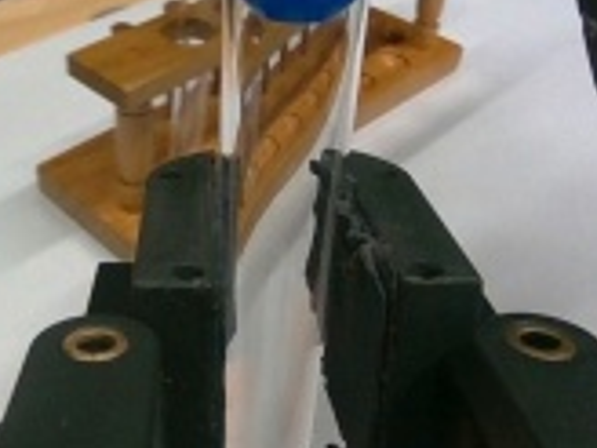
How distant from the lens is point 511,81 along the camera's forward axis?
0.459 m

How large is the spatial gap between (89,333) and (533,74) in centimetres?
43.5

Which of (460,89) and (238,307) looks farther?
(460,89)

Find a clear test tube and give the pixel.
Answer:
[267, 304]

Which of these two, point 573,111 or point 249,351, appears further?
point 573,111

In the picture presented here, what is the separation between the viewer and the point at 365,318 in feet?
0.267

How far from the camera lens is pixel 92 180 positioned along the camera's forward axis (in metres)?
0.340

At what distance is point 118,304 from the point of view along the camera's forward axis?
85mm

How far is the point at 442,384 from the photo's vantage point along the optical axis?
0.081 meters

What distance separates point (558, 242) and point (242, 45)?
31.7 centimetres

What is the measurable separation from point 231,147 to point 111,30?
42.6 cm

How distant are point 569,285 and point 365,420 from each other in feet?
0.913

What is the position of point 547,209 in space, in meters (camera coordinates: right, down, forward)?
(0.112, -0.007, 0.378)

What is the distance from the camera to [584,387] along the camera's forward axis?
70 millimetres

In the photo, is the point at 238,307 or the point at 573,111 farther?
the point at 573,111

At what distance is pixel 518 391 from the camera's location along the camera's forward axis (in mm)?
68

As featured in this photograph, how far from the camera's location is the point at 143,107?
293 mm

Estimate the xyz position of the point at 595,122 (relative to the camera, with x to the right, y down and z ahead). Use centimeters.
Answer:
(15.4, -5.4, 43.7)
